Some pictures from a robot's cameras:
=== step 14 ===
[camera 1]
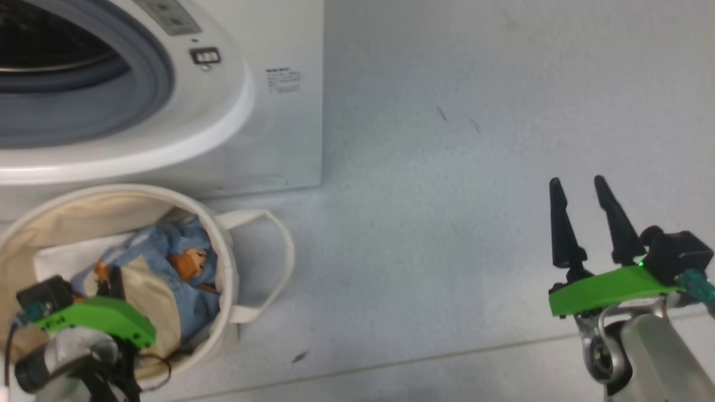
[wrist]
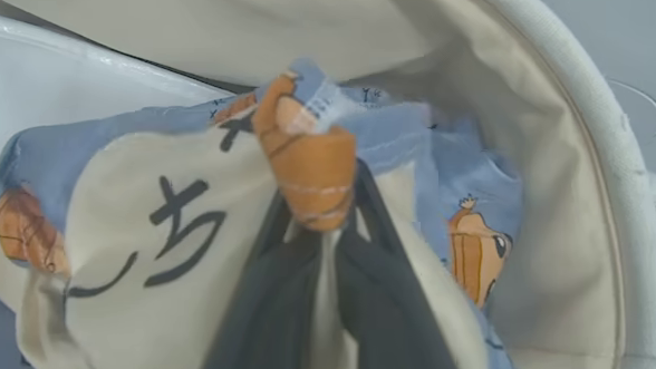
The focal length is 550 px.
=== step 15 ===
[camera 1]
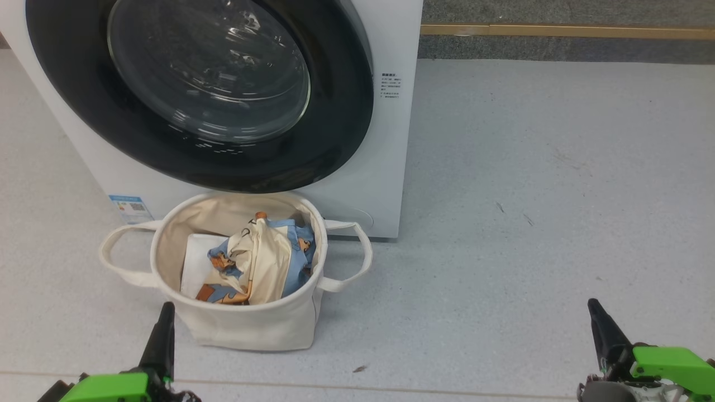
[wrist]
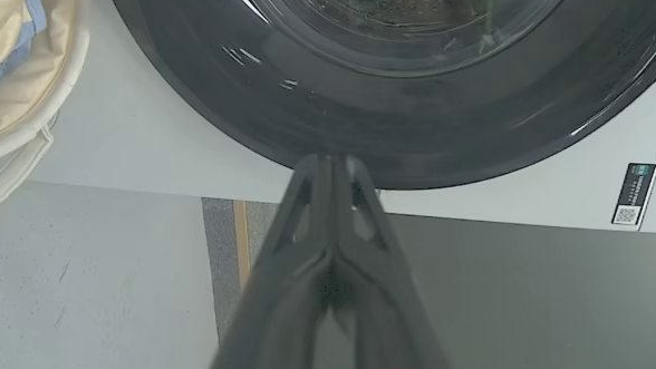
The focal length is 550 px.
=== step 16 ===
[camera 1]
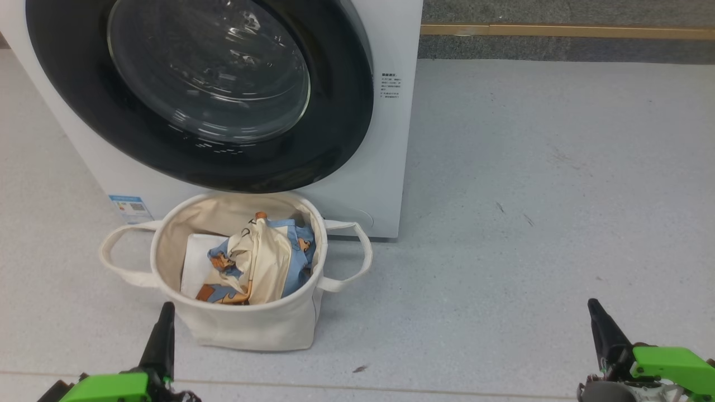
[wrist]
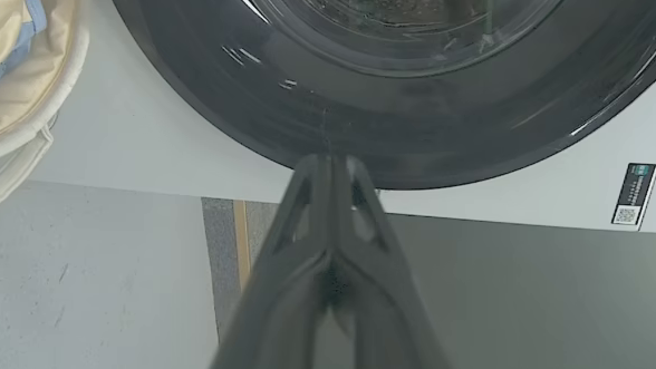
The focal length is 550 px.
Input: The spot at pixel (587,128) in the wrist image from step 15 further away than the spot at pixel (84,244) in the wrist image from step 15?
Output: No
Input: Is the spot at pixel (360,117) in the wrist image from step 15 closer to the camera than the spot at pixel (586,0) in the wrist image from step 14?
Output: No
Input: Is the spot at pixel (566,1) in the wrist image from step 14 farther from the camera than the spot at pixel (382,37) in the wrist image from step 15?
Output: No
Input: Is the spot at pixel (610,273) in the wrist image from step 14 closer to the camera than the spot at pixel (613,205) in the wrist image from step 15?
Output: Yes
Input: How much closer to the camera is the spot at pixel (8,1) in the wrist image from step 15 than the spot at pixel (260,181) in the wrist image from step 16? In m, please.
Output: 0.231 m
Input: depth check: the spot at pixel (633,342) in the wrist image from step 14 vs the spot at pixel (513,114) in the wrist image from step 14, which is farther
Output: The spot at pixel (513,114) in the wrist image from step 14
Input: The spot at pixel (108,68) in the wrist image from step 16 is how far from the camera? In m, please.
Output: ~0.525 m
